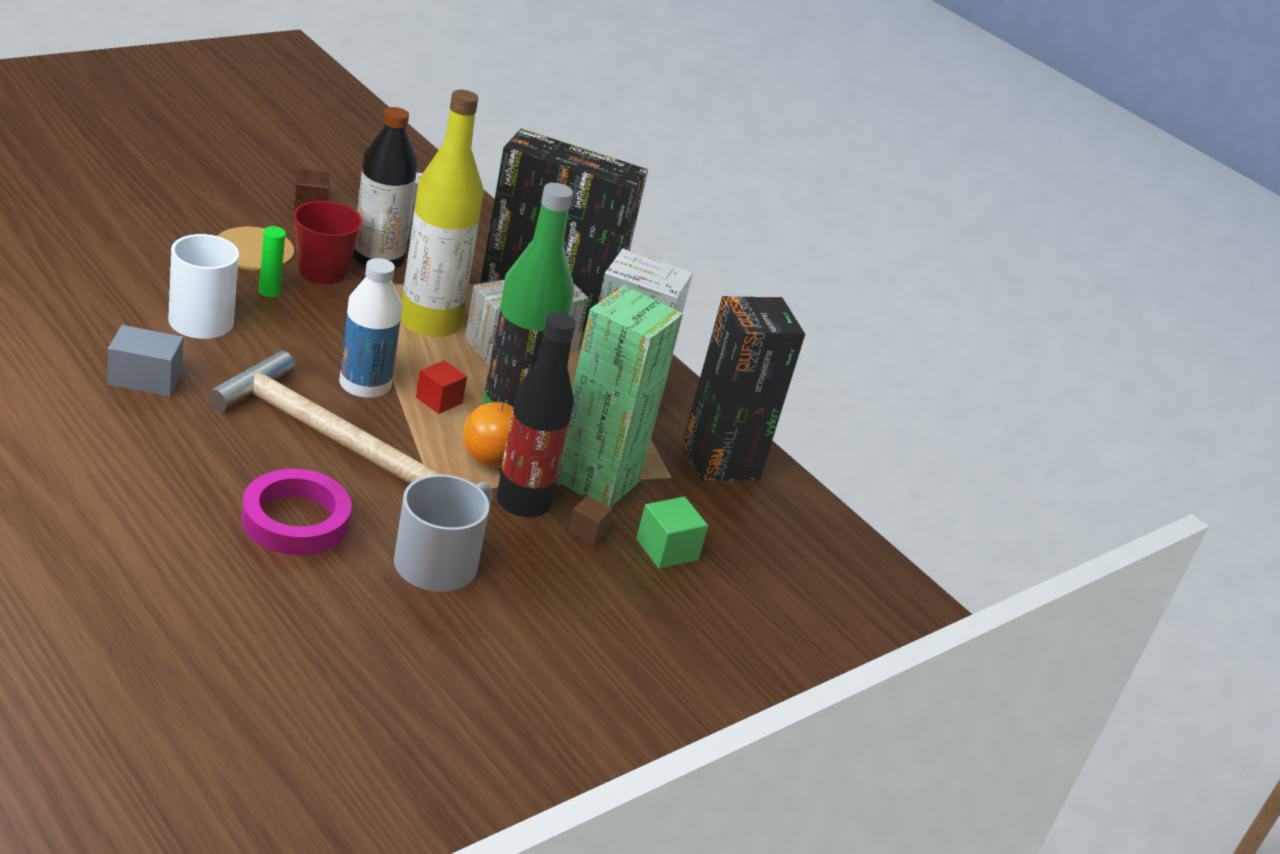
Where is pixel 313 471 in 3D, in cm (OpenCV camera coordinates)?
(-33.7, 4.6, 169.7)

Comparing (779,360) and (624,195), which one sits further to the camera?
(624,195)

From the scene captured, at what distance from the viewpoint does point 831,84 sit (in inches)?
190.65

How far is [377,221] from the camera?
2040mm

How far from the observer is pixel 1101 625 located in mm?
1496

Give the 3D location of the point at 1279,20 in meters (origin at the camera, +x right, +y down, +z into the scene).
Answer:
(1.834, -1.166, 4.715)

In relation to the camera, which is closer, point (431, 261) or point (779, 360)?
point (779, 360)

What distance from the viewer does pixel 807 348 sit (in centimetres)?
361.3

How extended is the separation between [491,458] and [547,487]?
0.079 metres

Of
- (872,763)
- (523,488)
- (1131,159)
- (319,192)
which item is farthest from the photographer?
(1131,159)

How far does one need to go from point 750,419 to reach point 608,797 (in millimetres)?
769

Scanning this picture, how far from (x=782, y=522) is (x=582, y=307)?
1.215 feet

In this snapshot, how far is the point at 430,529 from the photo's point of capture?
158.0 cm

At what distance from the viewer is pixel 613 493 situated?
1773 mm

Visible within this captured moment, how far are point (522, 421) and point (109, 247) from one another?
64.9 centimetres

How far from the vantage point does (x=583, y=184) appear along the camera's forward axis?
6.403 ft

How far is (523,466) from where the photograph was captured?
1.707 metres
